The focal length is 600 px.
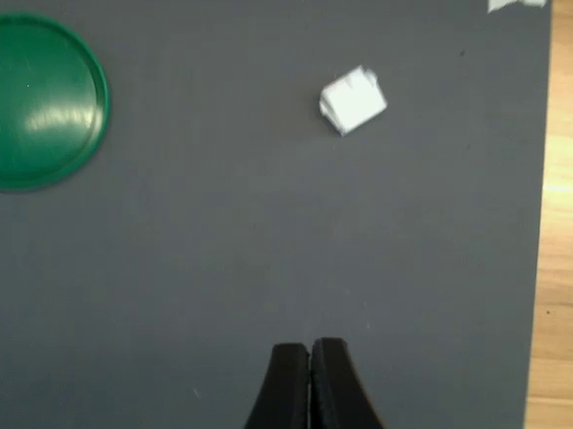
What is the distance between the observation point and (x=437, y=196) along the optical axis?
308mm

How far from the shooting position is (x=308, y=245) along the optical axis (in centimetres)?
30.3

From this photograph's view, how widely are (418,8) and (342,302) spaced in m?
0.156

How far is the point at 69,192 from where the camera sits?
299 millimetres

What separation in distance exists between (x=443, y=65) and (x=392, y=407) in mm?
176

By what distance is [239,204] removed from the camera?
0.992 feet

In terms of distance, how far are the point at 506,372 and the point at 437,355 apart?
0.036 meters

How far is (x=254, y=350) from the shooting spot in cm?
29.9

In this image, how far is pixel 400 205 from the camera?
307 mm

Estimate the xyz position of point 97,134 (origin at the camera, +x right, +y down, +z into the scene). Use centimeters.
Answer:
(-9.4, -4.0, 29.9)

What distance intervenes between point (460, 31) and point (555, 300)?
147mm

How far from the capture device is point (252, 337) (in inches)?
11.78

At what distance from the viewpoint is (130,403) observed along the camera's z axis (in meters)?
0.295

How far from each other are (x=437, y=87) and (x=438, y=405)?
16.2 cm

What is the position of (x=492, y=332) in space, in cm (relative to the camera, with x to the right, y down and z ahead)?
(10.4, 6.0, 30.6)

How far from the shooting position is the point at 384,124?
30.9 centimetres

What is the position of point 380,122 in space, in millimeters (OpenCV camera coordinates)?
(48, -47, 309)

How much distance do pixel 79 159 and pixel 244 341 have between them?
0.122m
